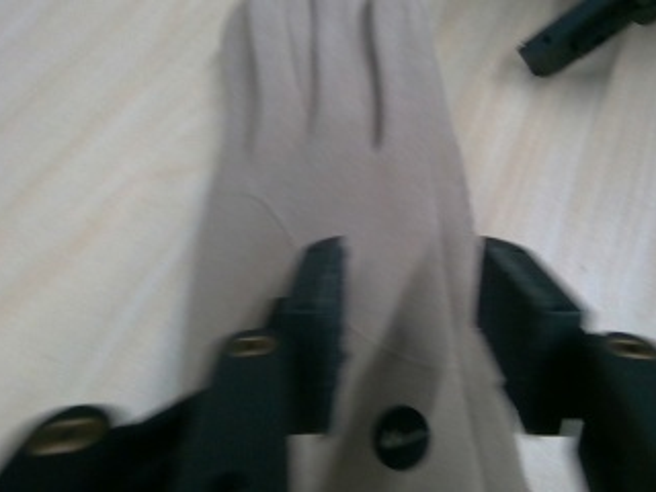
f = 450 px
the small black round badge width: 1.5 centimeters.
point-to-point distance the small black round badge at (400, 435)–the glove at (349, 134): 11.5 centimeters.
